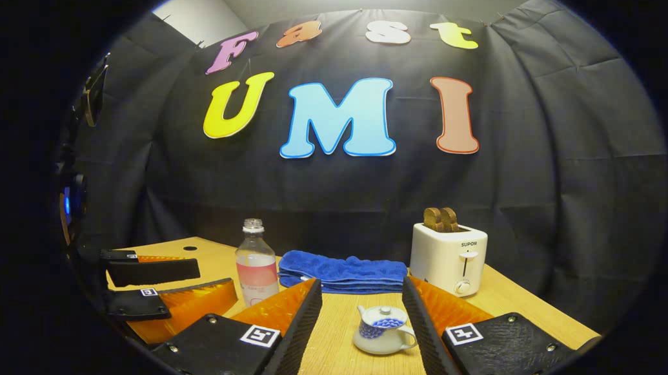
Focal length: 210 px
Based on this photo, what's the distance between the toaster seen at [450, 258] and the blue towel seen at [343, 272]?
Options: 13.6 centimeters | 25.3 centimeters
25.3 centimeters
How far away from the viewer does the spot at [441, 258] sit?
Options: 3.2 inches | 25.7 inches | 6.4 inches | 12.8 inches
12.8 inches
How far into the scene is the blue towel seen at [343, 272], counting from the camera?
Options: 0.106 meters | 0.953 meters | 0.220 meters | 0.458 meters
0.458 meters
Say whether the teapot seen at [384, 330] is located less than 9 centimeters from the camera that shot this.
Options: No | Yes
No
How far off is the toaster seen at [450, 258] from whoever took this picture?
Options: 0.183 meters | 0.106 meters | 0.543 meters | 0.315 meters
0.315 meters
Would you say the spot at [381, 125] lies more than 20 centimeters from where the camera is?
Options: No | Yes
Yes
